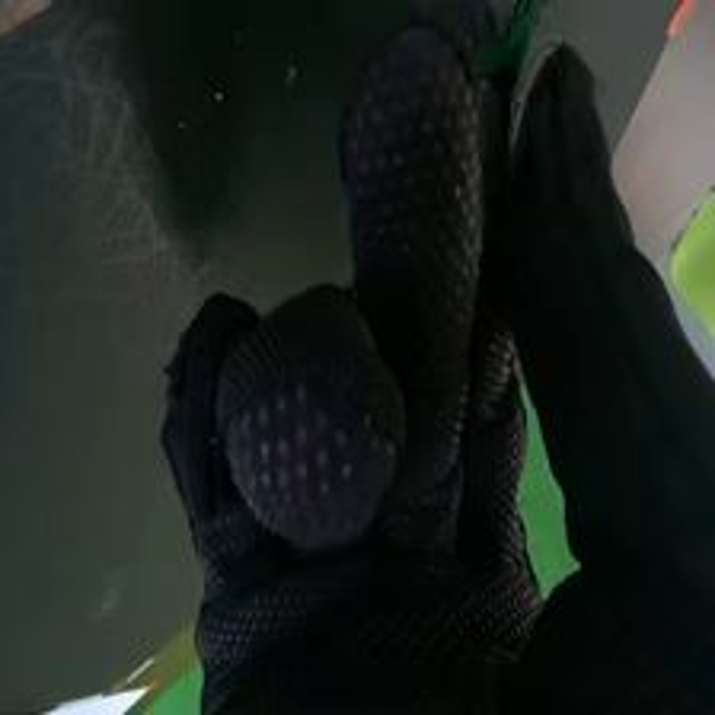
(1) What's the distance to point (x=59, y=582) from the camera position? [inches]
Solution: around 7.7 in
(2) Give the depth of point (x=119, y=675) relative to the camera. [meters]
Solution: around 0.305 m
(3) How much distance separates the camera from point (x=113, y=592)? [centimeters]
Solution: around 23.3 cm
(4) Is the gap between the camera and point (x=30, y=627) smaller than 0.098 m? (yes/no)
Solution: no
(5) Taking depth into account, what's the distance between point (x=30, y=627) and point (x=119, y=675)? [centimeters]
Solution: around 12.3 cm
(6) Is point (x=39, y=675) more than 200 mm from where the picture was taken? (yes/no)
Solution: yes
